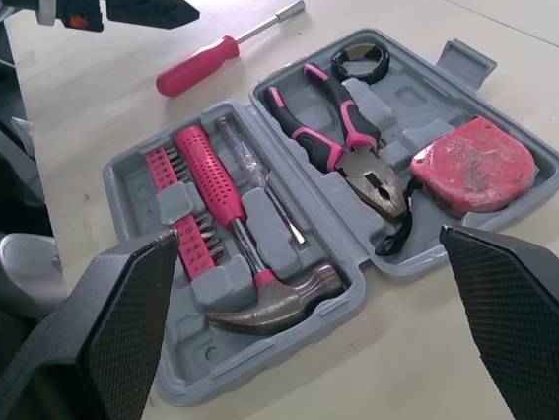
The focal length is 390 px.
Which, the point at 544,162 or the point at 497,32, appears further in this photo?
the point at 497,32

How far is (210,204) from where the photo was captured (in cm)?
25.7

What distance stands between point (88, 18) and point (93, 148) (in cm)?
11.4

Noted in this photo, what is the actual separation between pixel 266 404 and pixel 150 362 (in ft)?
0.448

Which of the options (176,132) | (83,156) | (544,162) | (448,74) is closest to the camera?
(544,162)

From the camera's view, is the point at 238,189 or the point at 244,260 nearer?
the point at 244,260

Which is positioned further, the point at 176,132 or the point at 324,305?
the point at 176,132

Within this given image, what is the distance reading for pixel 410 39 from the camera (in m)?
0.336

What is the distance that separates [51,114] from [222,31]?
0.203 m

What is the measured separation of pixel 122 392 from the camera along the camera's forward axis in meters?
0.067

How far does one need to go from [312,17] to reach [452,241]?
36.3 centimetres

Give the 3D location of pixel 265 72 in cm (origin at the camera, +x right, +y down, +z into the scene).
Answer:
(-1.3, -12.8, 35.7)

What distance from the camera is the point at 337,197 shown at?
0.774ft

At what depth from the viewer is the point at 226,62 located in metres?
0.381

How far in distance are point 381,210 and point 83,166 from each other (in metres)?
0.263

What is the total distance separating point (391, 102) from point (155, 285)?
0.801 ft

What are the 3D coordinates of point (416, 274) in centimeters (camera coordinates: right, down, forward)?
(6.9, 3.2, 19.6)

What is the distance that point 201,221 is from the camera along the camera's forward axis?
0.256 meters

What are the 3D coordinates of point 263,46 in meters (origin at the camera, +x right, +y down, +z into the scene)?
(-0.016, -0.163, 0.383)

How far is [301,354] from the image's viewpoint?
0.680 ft

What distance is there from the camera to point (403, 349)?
7.74 inches

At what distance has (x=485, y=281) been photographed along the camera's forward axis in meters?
0.083

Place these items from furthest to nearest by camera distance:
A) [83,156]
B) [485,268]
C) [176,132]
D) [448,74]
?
[83,156] > [176,132] > [448,74] > [485,268]
